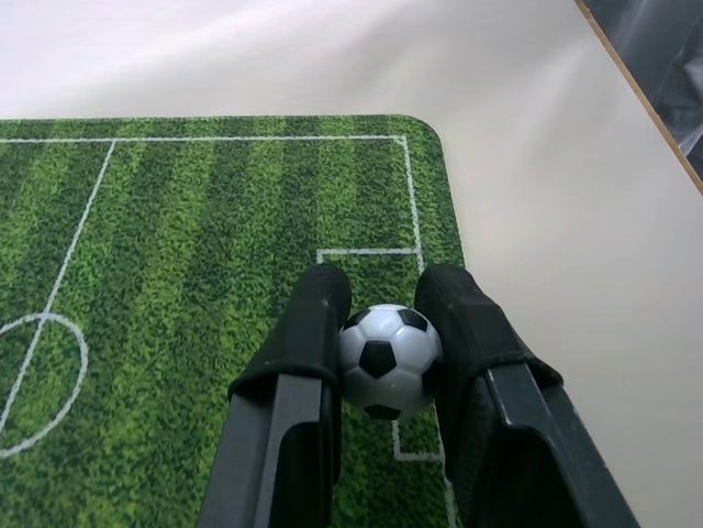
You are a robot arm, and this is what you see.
<question>nearer the camera? pixel (391, 450) or pixel (629, 288)</question>
<answer>pixel (391, 450)</answer>
<question>Estimate, in the real 3D scene, the distance from pixel (391, 450) to pixel (629, 288). Answer in cm. A rough figure will do. Number only.</question>
<answer>9</answer>
<question>How far back from the lens is pixel (271, 198) (cm)? A rough figure will do. Number only.</question>
<answer>15</answer>
<question>From the camera, how far is pixel (547, 275) (cm)? A rough figure will do. Number only.</question>
<answer>13</answer>
<question>How far from the camera would you say pixel (30, 484) is (cm)? A rough figure will do. Number only.</question>
<answer>10</answer>
